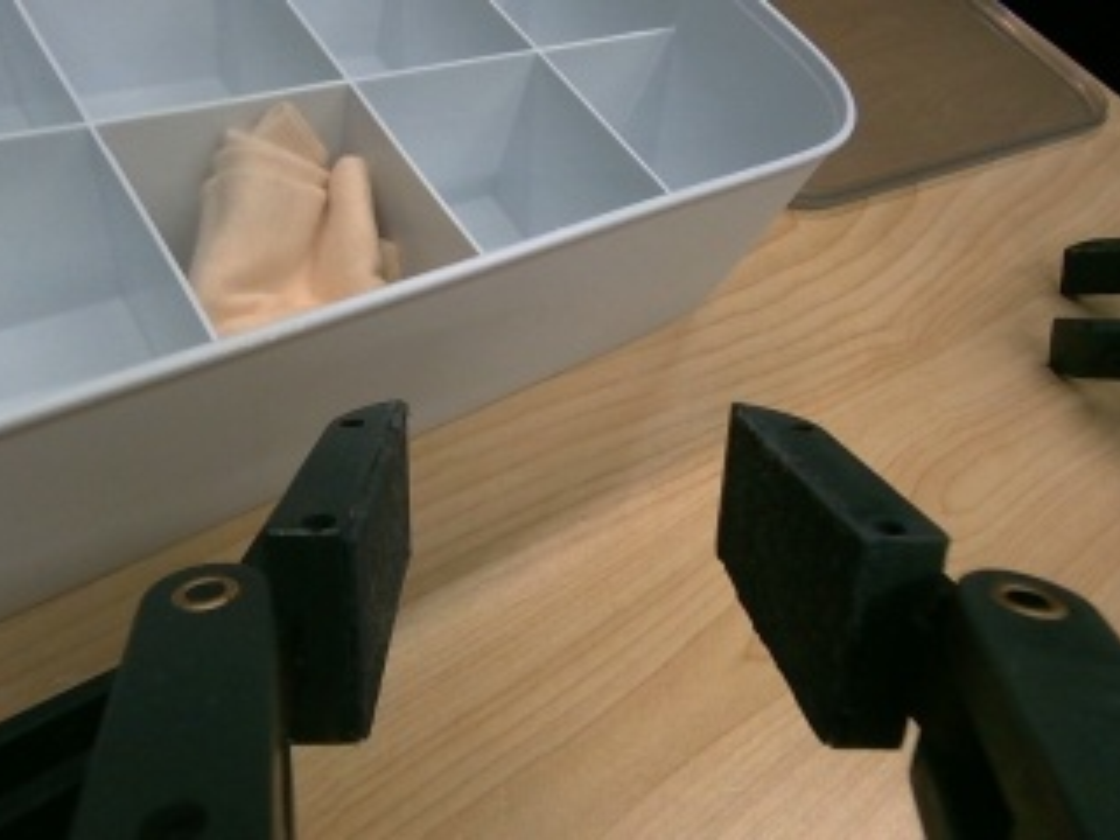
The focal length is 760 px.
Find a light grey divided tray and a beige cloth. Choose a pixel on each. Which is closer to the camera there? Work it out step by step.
Light grey divided tray: pixel (15, 425), depth ≈ 10.1 cm
Beige cloth: pixel (288, 250), depth ≈ 17.9 cm
Comparison: 10.1 < 17.9
Closer: light grey divided tray
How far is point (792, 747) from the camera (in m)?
0.188
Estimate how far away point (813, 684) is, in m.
0.079
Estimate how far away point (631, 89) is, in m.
0.253
